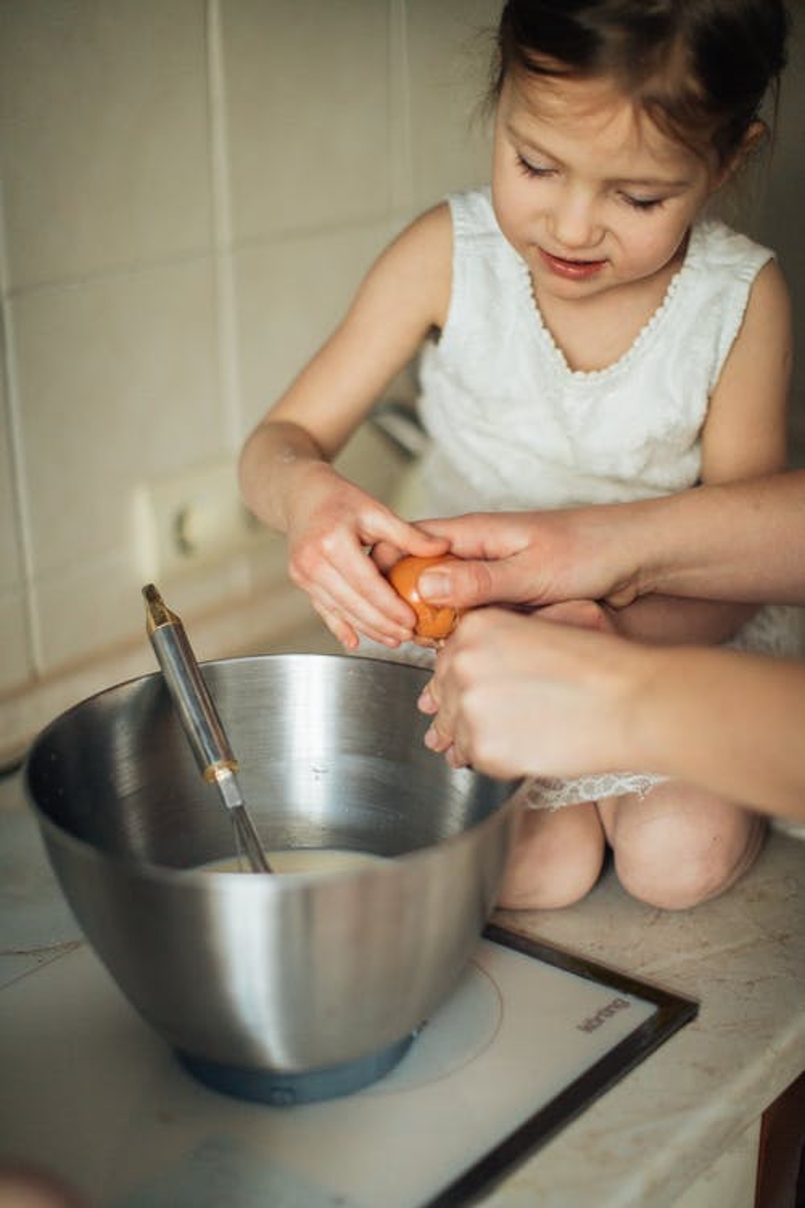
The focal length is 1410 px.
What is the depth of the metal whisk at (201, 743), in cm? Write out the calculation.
Edge pixels: (147, 584), (260, 872)
Actual span ≈ 15.4 cm
Apparent span = √((260 - 147)² + (872 - 584)²) = 309 px
Depth = focal length × actual span / apparent span = 1410 × 15.4 / 309 = 70.3 cm
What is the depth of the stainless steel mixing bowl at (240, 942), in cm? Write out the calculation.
Edge pixels: (27, 798), (516, 798)
Actual span ≈ 22.4 cm
Apparent span = 516 - 27 = 489 px
Depth = focal length × actual span / apparent span = 1410 × 22.4 / 489 = 64.6 cm
